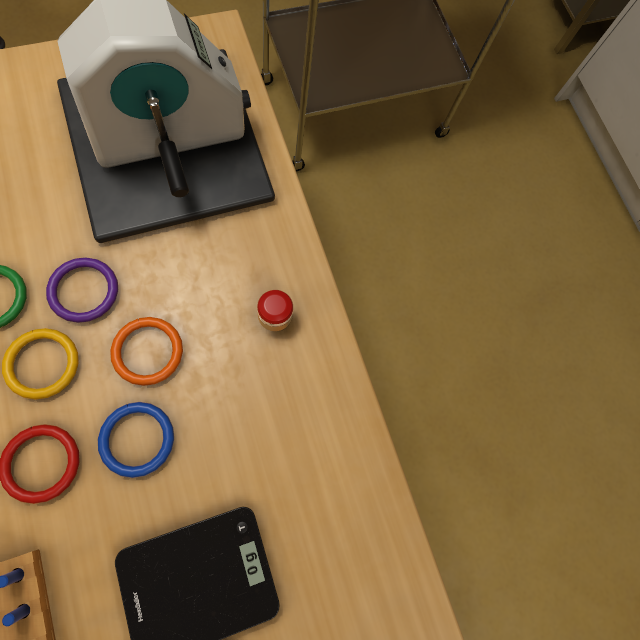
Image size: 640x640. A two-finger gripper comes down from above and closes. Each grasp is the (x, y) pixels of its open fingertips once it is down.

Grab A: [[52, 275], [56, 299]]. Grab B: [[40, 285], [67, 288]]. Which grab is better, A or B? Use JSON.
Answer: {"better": "B", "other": "finger_hits_object"}

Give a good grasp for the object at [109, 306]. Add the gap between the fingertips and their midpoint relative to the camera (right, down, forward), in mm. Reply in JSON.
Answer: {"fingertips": [[50, 319], [70, 302]], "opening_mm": 43, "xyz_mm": [-451, -16, 877]}

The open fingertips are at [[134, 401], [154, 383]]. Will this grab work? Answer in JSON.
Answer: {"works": false, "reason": "finger_hits_object"}

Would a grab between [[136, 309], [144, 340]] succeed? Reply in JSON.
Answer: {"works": true}

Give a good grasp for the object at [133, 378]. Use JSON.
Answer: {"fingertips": [[115, 381], [134, 363]]}

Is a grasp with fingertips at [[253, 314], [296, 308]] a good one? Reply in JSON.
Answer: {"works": true}

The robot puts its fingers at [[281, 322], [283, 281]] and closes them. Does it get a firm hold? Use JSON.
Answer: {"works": false, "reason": "finger_hits_object"}

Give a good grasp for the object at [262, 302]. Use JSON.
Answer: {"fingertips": [[251, 309], [298, 312]]}

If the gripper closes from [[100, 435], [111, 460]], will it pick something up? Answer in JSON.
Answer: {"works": false, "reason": "too_narrow"}

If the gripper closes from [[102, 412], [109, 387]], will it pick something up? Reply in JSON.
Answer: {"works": false, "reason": "misses"}

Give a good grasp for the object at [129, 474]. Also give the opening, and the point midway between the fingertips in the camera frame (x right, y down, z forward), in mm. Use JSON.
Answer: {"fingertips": [[142, 421], [150, 396]], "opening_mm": 43, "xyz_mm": [-291, 149, 845]}

